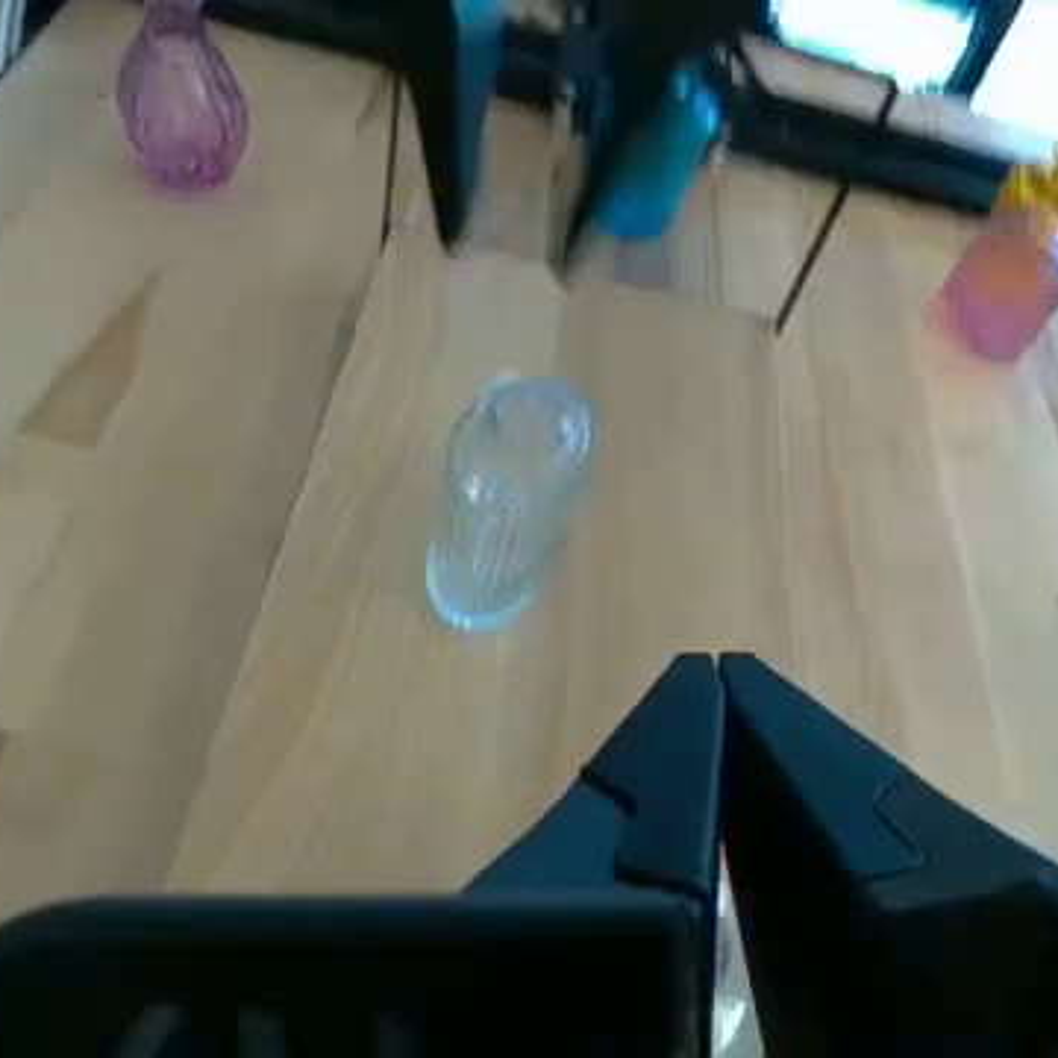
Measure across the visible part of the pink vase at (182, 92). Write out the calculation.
Real size ≈ 5.5 cm
Opposite edges: (125, 121), (228, 71)
Size in the image = √((228 - 125)² + (121 - 71)²) = 114 px
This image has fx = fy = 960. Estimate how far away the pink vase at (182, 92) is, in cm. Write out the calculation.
Distance = focal length × real size / size in the image = 960 × 5.5 / 114 = 46.3 cm
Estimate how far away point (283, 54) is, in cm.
60.6
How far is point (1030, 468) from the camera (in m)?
0.551
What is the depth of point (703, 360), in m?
0.462
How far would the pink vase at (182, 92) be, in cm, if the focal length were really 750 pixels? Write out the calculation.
Distance = focal length × real size / size in the image = 750 × 5.5 / 114 = 36.2 cm
